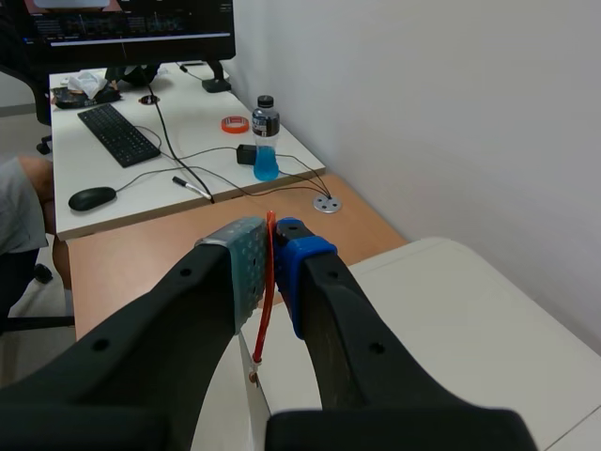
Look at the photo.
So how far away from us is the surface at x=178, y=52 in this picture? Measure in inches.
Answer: 45.7 in.
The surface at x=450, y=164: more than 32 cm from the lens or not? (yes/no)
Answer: Yes.
